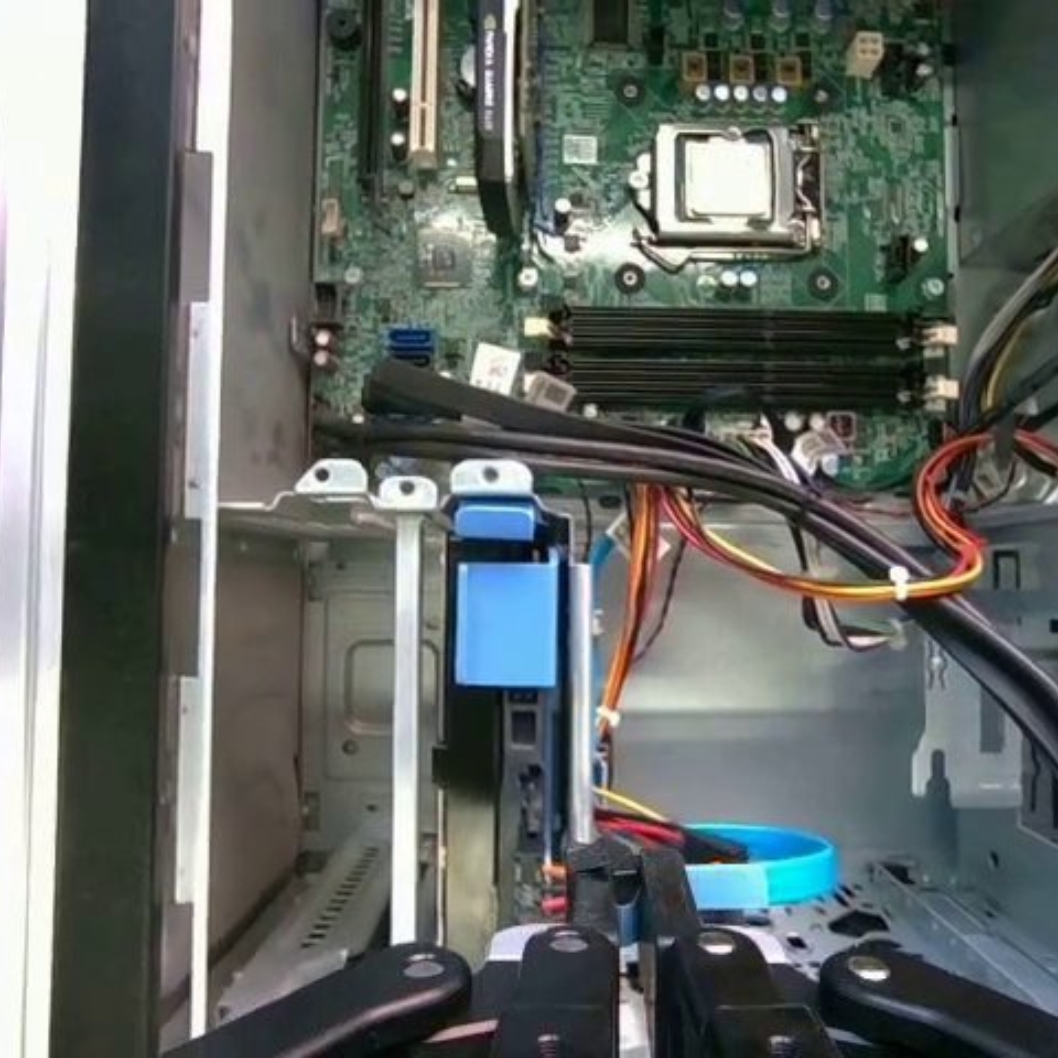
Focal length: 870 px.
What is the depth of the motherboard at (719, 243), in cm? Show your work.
Physical size ≈ 24.5 cm
Edge pixels: (316, 243), (946, 243)
Size in pixels = 946 − 316 = 630 px
Depth = focal length × physical size ÷ size in pixels = 870 × 24.5 ÷ 630 = 33.8 cm
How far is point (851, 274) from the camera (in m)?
0.337
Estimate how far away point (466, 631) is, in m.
0.185
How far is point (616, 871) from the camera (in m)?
0.149
